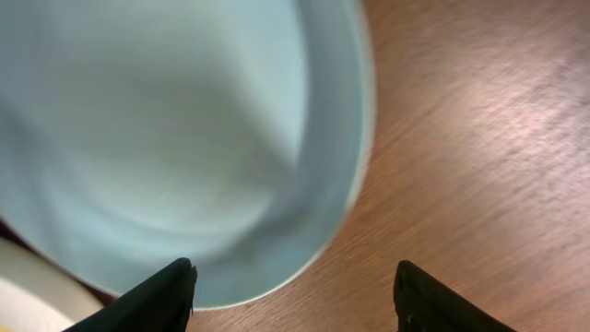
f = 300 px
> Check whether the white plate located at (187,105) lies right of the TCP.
No
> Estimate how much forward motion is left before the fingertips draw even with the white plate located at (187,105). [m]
0.071 m
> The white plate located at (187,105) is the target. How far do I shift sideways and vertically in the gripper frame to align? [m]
0.051 m left; 0.037 m up
